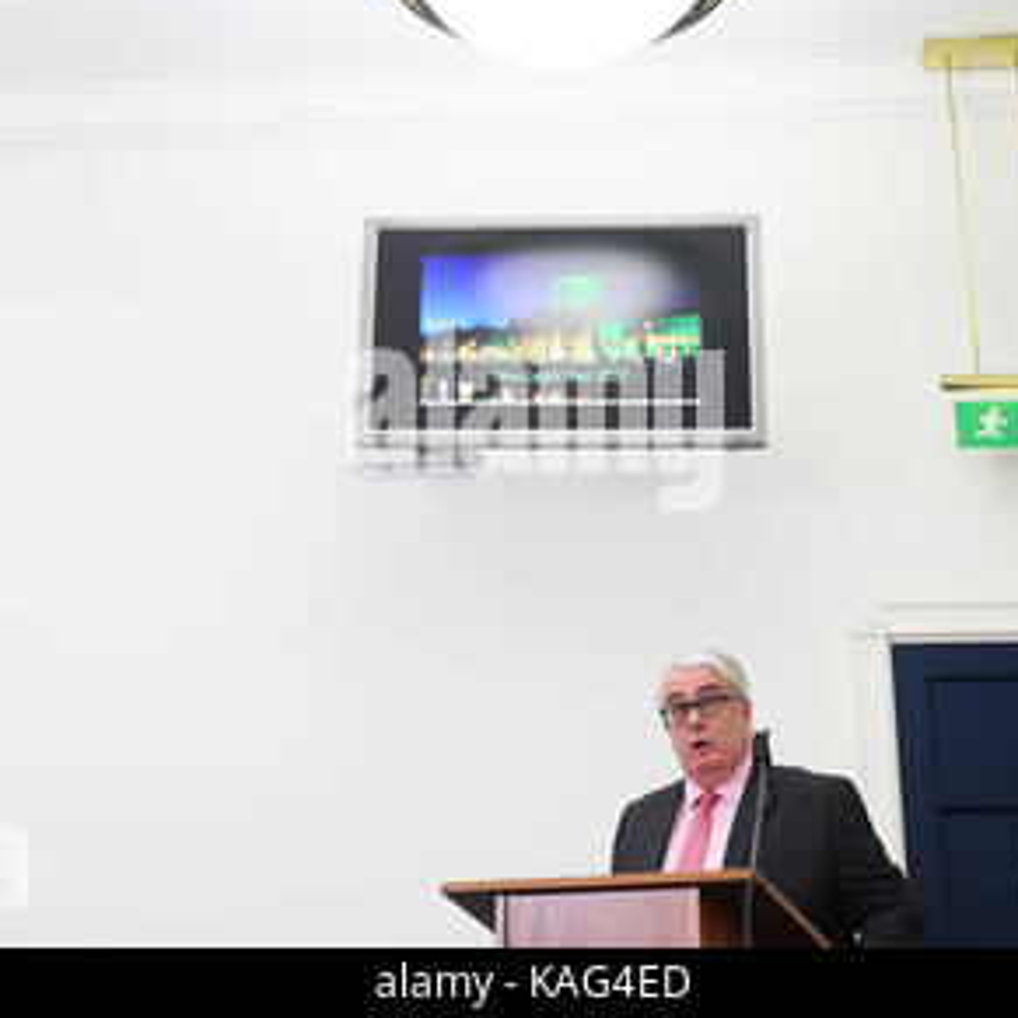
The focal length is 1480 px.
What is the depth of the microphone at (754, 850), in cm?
231.2
